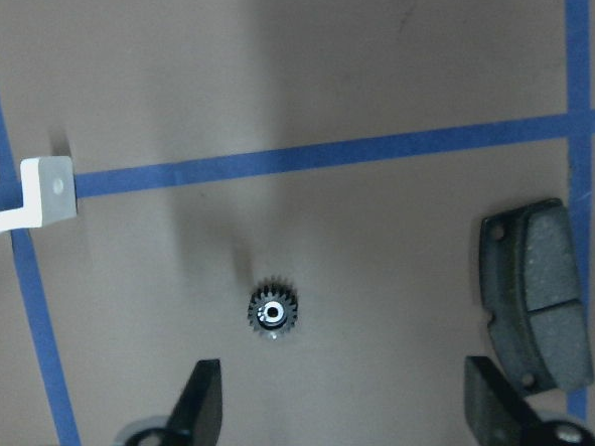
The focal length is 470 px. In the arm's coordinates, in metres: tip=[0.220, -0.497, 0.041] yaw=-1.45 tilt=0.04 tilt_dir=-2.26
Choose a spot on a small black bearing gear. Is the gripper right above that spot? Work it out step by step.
Small black bearing gear: at (274, 302)
Going straight down, the gripper lands at: (330, 317)
Gap right in the picture ~ -0.024 m
Gap up in the picture ~ 0.011 m
Picture right, in the arm's axes = (cos(yaw), sin(yaw)) = (cos(-1.45), sin(-1.45)) = (0.121, -0.993)
Picture up, in the arm's axes = (-sin(yaw), cos(yaw)) = (0.993, 0.121)
Move = gap right * picture right + gap up * picture up = -0.024 * (0.121, -0.993) + 0.011 * (0.993, 0.121) = (0.008, 0.025) m
New position = tip + move = (0.220, -0.497) + (0.008, 0.025) = (0.228, -0.472) m
Length of the move = sqrt(0.008**2 + 0.025**2) = 0.026 m
Lined up (within 0.02 m)? 0.026 >= 0.02, so no
